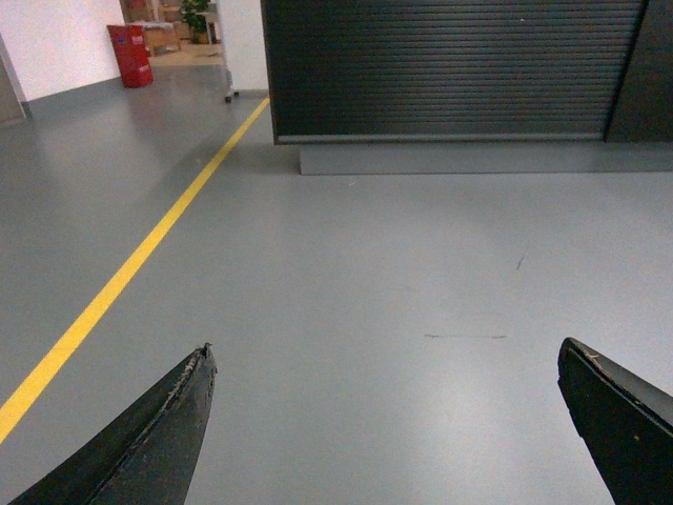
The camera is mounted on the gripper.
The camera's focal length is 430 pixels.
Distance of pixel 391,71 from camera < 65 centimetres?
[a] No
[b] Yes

[a] No

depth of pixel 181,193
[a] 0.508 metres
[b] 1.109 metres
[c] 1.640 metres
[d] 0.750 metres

[c] 1.640 metres

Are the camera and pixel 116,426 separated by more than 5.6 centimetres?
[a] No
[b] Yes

[b] Yes

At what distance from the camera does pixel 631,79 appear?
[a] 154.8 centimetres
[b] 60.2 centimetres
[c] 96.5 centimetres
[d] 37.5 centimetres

[a] 154.8 centimetres

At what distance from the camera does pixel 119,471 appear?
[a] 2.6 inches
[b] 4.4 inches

[a] 2.6 inches

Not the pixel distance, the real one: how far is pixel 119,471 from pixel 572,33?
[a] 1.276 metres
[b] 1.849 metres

[b] 1.849 metres

